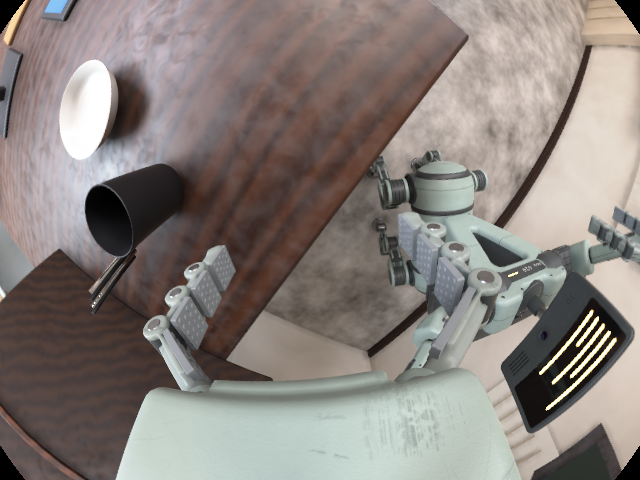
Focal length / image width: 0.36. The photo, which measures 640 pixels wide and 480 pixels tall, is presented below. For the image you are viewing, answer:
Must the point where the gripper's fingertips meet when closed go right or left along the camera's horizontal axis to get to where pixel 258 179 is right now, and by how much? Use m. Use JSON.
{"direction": "left", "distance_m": 0.086}

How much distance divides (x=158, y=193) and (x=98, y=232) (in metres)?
0.111

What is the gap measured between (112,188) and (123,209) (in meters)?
0.117

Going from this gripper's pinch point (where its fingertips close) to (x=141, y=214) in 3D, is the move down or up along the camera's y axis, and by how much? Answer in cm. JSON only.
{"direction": "up", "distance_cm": 3.3}

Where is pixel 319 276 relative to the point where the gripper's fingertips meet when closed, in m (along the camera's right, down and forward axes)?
(0.002, 0.249, 1.420)

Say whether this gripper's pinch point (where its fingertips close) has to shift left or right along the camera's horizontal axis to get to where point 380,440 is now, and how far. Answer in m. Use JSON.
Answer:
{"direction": "right", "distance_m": 0.016}

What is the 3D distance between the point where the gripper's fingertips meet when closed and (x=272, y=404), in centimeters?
11.7

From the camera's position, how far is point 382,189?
2.828 feet

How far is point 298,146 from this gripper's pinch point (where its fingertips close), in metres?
0.207

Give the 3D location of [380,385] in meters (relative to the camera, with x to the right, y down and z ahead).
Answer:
(0.013, 0.030, 0.040)

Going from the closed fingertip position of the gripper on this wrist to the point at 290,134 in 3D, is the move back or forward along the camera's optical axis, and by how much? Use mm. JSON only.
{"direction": "forward", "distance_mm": 147}

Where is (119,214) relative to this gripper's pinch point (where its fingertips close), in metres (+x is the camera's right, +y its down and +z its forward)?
(-0.305, -0.042, 0.108)

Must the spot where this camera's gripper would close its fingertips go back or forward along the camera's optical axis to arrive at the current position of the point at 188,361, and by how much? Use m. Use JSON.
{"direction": "back", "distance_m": 0.086}

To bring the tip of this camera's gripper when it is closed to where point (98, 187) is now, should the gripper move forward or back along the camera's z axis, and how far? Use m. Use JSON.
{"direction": "forward", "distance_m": 0.039}

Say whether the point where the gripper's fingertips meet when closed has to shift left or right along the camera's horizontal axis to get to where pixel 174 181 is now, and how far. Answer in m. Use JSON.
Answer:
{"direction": "left", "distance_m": 0.217}

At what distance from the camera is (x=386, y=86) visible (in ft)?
0.870

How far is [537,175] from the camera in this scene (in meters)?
1.156

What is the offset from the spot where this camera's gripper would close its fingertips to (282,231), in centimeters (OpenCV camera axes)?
(-5.5, -1.6, 21.4)

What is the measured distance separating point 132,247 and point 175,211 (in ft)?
0.390

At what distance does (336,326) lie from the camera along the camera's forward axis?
181.5 centimetres
